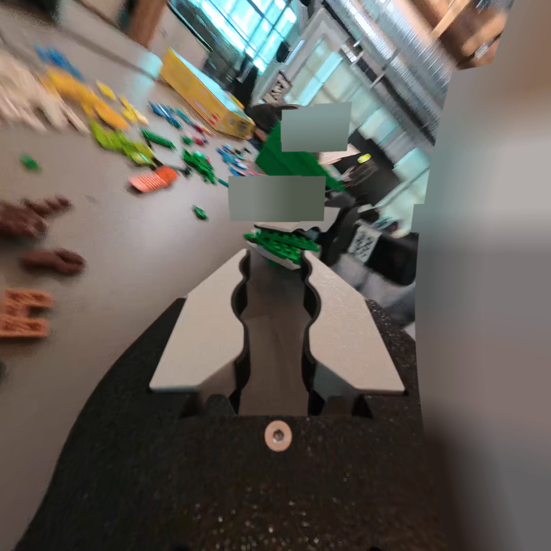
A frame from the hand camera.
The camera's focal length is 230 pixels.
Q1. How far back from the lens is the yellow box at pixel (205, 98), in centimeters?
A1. 58.7 centimeters

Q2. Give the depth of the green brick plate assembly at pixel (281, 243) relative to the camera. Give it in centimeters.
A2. 17.2 centimeters

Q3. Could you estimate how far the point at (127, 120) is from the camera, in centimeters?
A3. 30.7 centimeters

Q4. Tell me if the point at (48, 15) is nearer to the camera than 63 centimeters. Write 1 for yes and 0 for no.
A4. 1

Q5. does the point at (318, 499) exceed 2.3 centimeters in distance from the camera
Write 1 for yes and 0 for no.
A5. 1

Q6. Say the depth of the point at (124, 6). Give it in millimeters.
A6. 3622 millimeters

